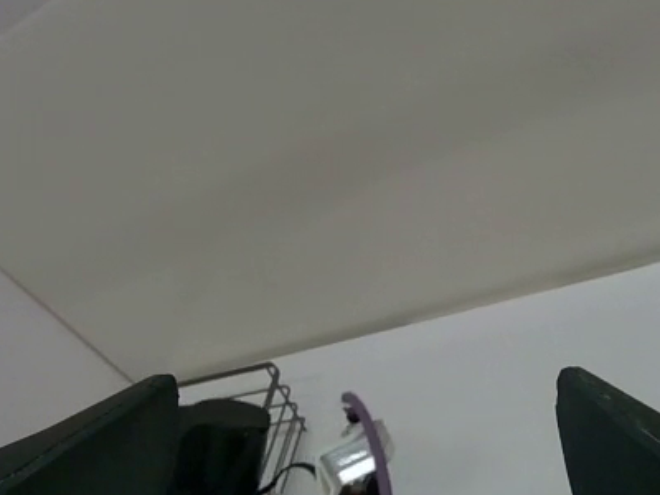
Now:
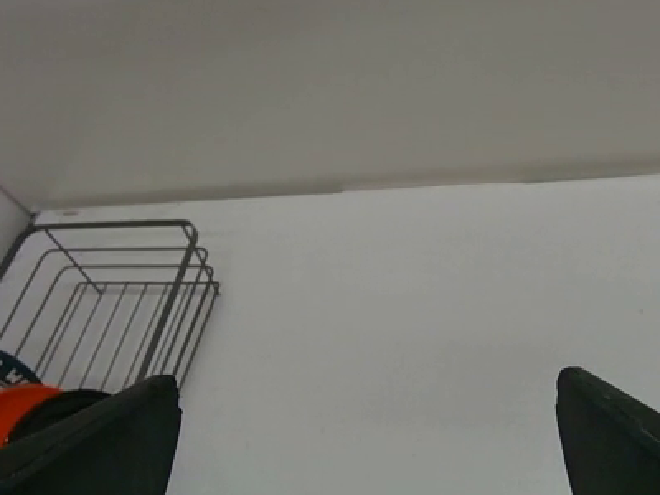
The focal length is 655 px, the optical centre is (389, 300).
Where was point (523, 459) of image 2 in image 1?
out of view
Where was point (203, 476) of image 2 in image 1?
out of view
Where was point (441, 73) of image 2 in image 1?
[466, 201]
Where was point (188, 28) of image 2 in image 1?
[258, 206]
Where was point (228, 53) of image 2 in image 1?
[291, 220]
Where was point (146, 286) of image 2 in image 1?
hidden
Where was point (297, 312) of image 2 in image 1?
hidden
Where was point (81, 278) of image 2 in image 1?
hidden
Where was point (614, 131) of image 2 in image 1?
[632, 221]
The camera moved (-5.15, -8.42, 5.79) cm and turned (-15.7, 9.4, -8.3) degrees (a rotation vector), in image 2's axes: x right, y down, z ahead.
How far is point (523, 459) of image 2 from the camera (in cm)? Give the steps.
In image 1: out of view, so can't triangulate
Depth: about 56.9 cm
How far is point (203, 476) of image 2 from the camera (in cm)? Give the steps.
In image 1: out of view, so can't triangulate
Depth: about 64.5 cm
